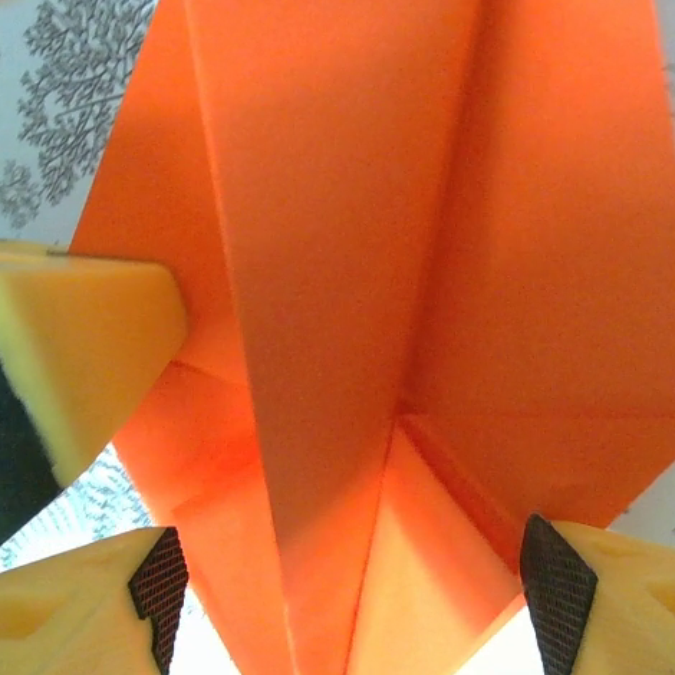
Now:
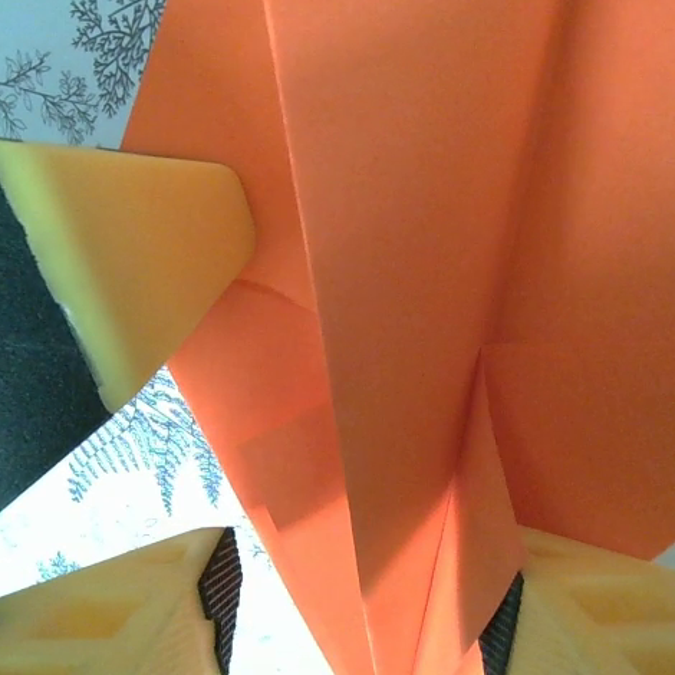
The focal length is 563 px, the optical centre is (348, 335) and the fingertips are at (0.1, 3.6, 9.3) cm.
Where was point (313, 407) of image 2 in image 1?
[241, 468]
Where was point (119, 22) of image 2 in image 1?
[65, 122]
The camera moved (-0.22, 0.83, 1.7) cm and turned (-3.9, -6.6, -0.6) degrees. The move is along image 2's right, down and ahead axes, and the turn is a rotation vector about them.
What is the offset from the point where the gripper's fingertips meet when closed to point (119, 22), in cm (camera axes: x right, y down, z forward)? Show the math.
In image 1: (65, 122)
Lens distortion: small
Corrected for the turn = (65, 122) rotated by (3.9, 6.6, 0.6) degrees = (138, 86)
Shift in y = 86 - 22 = 64 px
Pixels from centre = 86 - 335 = -249 px
Depth = (focal length × move down - pixels from centre × move ahead) / shift = (563 × 0.83 - (-249) × 1.7) / 64 = (467.29 - (-423.3)) / 64 = 890.59 / 64 = 13.9 cm
Right of the camera = (x - centre x) × depth / focal length = (119 - 348) × 13.9 / 563 = -5.7 cm
Down from the camera = (y - centre y) × depth / focal length = (22 - 335) × 13.9 / 563 = -7.7 cm
From the fingertips = (right, down, depth) - fingertips = (-5.7, -7.7, 13.9) - (0.1, 3.6, 9.3) = (-5.8, -11.3, 4.6) cm
Between the fingers? no
